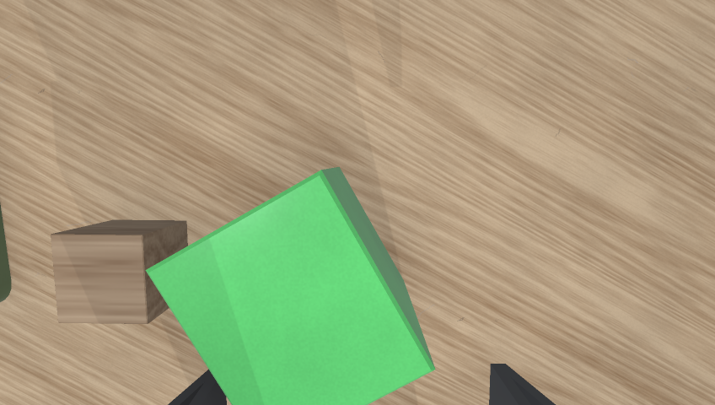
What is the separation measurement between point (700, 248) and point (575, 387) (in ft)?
0.267

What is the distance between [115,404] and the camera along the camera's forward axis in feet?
0.547

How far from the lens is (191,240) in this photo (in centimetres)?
15.8

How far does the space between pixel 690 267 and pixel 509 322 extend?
0.081 metres

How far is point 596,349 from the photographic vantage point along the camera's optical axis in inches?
6.34

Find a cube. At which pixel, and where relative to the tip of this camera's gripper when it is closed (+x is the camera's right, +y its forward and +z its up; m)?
(113, 270), offset (-0.086, 0.024, 0.031)

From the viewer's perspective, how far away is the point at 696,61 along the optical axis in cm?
14.7

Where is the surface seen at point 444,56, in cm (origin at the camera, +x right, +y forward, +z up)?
(3.6, 14.8, 6.0)

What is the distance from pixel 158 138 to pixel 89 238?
0.049 m

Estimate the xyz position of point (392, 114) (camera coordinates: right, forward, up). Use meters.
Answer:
(0.015, 0.151, 0.037)

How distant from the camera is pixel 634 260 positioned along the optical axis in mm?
156

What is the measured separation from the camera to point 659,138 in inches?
5.93

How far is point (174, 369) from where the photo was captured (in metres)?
0.164

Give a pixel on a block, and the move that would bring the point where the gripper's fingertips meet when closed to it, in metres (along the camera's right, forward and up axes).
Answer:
[298,302], offset (-0.015, -0.015, 0.030)

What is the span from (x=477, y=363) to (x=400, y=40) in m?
0.145

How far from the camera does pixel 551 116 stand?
0.150 m
